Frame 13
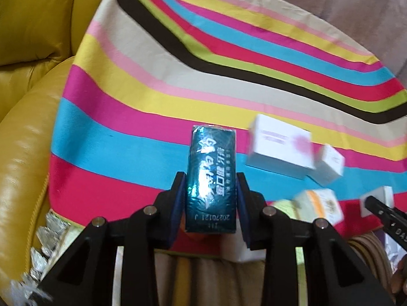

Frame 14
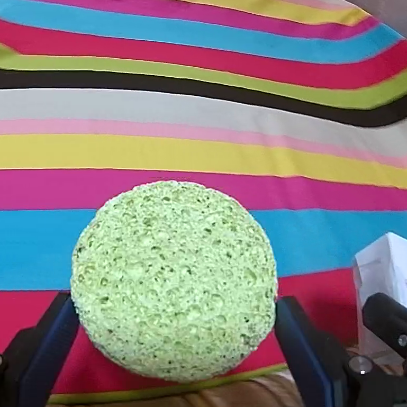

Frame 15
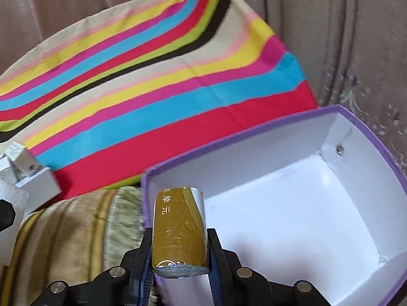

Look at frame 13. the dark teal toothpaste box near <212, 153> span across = 3 centimeters.
